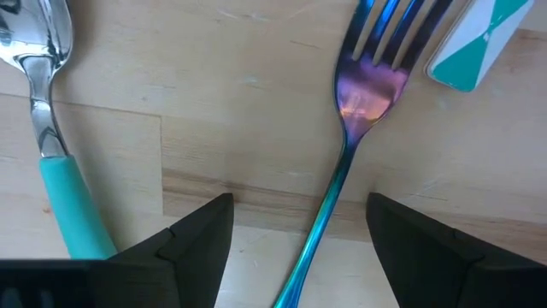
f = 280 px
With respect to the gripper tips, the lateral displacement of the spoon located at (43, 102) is 0.090 m left.
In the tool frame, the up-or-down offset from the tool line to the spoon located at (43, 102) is 0.039 m up.
